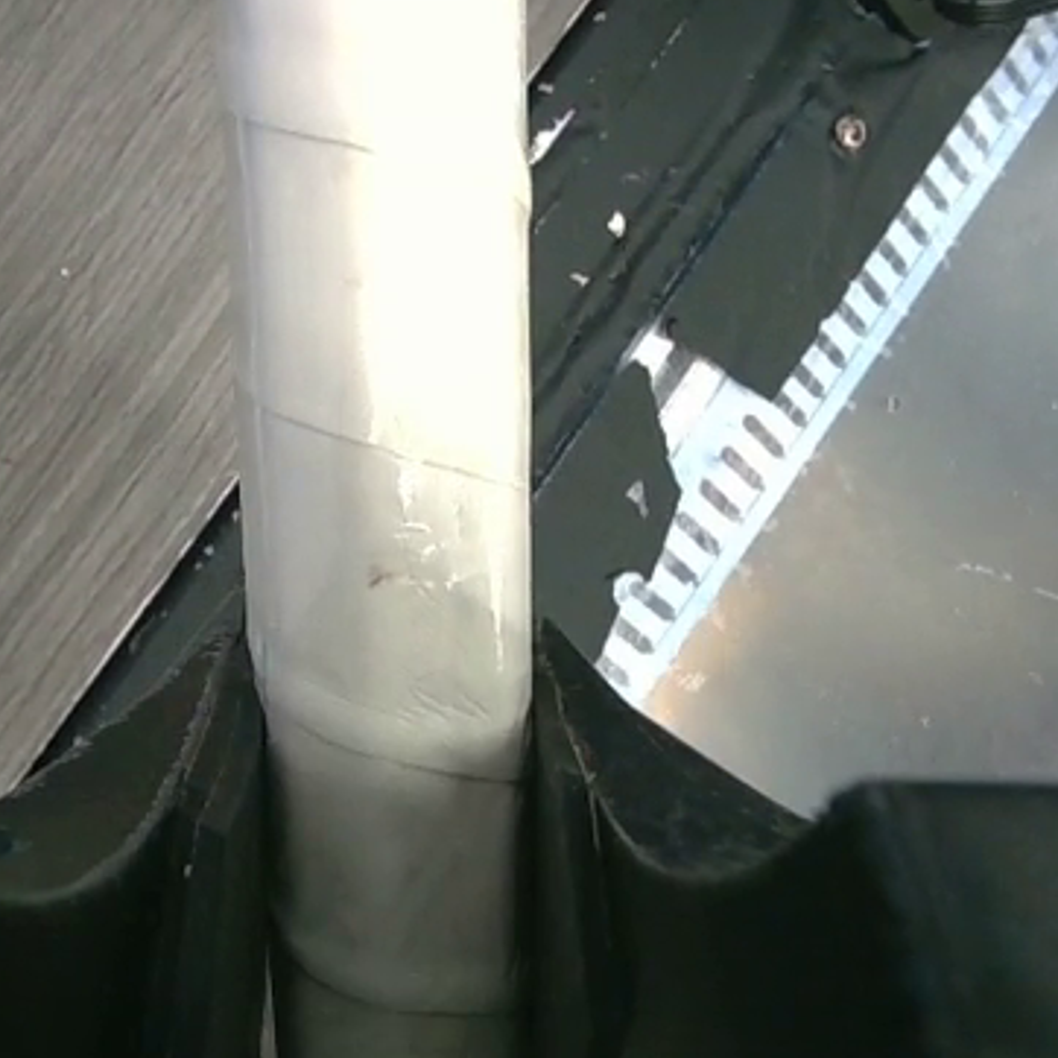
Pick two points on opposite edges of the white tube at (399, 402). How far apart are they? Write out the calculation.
Actual span ≈ 2.7 cm
Edge pixels: (240, 406), (527, 399)
Span in pixels = √((527 - 240)² + (406 - 399)²) = 287 px
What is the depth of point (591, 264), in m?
0.290
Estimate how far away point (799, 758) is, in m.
0.345
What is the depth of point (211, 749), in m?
0.100
